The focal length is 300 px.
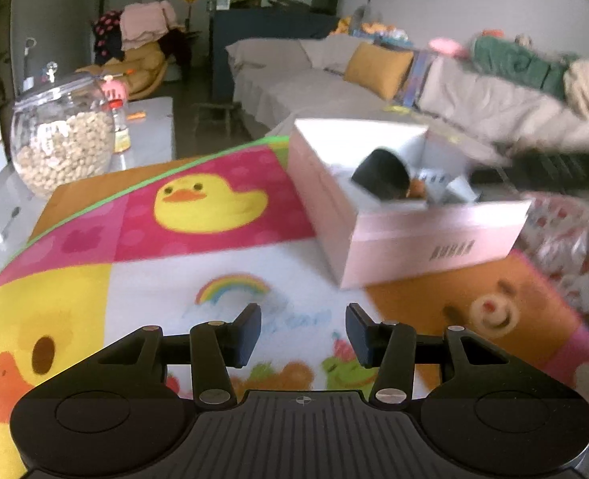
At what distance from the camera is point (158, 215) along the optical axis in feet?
0.896

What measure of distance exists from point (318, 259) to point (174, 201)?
16.4 cm

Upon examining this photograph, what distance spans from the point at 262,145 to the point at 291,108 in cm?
66.3

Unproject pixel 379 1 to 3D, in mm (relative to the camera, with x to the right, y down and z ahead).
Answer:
(547, -1562, 1438)

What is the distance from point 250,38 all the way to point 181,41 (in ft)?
5.810

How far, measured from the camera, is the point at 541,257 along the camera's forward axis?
1.057 feet

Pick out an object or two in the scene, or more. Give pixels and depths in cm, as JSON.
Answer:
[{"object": "box", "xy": [397, 229], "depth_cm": 19.2}, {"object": "mat", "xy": [149, 261], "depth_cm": 22.4}]

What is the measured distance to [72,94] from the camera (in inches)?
17.37

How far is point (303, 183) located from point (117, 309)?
0.663ft

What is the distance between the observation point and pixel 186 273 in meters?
0.219

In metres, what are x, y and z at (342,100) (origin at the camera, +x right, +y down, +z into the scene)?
(0.179, -0.527, 1.043)

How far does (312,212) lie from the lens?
27.0cm

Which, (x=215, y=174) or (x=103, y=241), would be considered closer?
(x=103, y=241)

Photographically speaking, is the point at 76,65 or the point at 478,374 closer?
the point at 478,374

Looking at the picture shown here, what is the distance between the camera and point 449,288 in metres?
0.223

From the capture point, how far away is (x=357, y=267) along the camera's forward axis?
0.206 m

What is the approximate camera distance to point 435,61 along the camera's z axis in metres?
0.984

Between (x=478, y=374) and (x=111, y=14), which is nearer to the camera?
(x=478, y=374)
